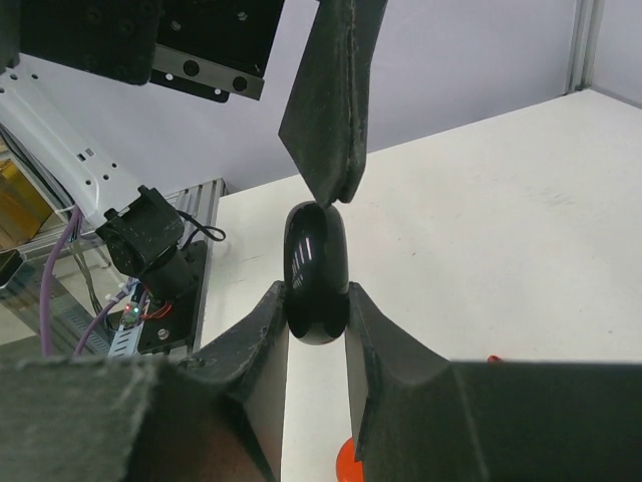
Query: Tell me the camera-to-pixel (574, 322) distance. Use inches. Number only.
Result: 14.1
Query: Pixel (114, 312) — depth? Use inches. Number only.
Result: 22.0
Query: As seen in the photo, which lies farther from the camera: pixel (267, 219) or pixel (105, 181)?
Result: pixel (267, 219)
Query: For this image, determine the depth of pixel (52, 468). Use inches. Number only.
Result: 1.1
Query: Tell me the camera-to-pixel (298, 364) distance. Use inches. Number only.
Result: 15.6
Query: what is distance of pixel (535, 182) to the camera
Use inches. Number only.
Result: 20.8
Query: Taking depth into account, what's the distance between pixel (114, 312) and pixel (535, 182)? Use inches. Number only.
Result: 24.3
